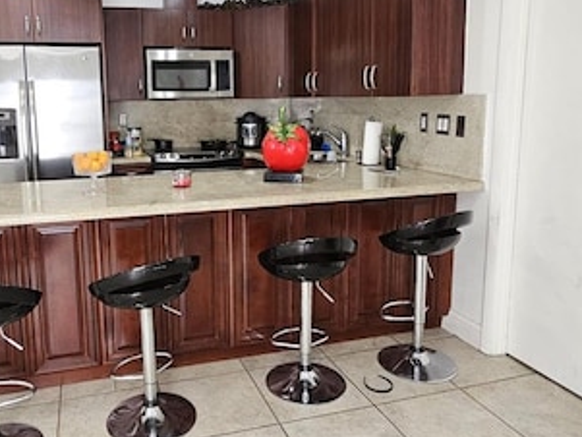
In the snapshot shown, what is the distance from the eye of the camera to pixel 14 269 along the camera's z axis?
234 centimetres

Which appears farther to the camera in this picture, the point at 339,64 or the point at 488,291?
the point at 339,64

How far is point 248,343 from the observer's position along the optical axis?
115 inches

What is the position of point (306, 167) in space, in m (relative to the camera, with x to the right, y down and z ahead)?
(0.09, -0.37, 3.71)

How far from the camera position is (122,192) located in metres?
2.59

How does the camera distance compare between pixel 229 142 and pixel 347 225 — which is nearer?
pixel 347 225

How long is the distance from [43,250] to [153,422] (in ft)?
3.07

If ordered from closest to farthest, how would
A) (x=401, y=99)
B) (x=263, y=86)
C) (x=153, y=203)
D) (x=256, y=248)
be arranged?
(x=153, y=203) → (x=256, y=248) → (x=401, y=99) → (x=263, y=86)

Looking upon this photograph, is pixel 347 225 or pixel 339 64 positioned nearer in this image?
pixel 347 225

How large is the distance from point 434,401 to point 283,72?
302cm

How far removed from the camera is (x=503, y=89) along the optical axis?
9.30ft

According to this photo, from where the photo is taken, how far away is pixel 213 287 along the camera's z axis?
277 centimetres

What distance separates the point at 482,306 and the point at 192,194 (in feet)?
5.80

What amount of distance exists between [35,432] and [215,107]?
3.58 metres

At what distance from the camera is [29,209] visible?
7.25 feet

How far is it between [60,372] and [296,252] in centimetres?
133

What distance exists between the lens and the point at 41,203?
233 cm

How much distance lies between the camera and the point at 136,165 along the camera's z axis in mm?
4247

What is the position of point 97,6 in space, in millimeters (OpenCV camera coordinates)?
(-1543, -1681, 3842)

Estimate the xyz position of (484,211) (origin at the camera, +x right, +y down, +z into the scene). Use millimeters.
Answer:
(1044, -51, 3050)

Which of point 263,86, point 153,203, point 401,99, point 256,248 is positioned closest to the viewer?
point 153,203

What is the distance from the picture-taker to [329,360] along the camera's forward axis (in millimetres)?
2990

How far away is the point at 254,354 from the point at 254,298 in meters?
0.34
